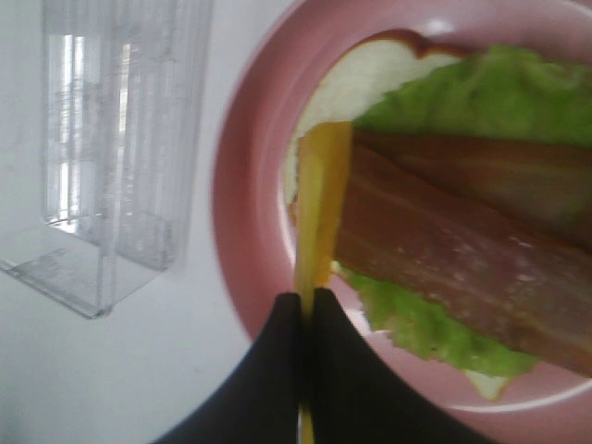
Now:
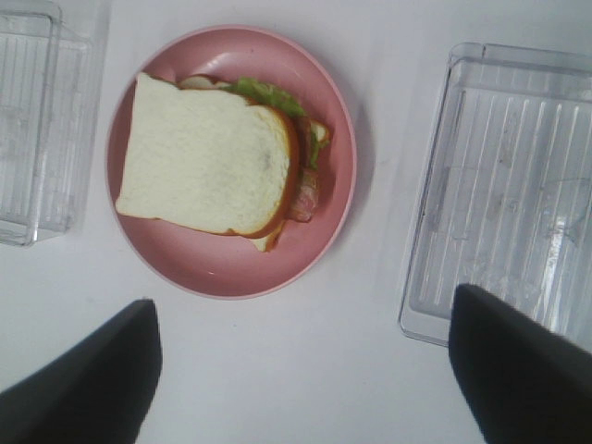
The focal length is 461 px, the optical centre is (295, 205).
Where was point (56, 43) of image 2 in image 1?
out of view
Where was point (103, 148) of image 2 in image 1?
[210, 156]
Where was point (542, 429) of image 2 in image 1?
on the gripper
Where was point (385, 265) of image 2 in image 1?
out of view
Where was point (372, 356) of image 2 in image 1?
out of view
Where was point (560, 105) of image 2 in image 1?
out of view
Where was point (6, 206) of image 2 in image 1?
[90, 223]
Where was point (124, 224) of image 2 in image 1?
[239, 306]
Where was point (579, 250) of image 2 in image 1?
out of view
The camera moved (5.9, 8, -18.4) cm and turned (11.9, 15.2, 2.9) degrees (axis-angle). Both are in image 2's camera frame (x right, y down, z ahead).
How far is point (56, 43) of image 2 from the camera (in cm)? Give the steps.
Same point in image 1: out of view, so can't triangulate
Depth by eye ≈ 37.7 cm
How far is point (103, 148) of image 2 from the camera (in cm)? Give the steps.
Same point in image 1: (210, 156)
Lens distortion: small
Corrected for the turn = (210, 156) rotated by (-11.9, -15.2, -2.9) degrees = (73, 261)
Parallax in y = 261 - 148 = 113 px
Pixels from centre = 261 - 205 = 56 px
Depth = (focal length · move down - pixels from centre · move ahead) / parallax = (461 · 8 - 56 · (-18.4)) / 113 = (3688 - (-1030.4)) / 113 = 4718.4 / 113 = 41.8 cm
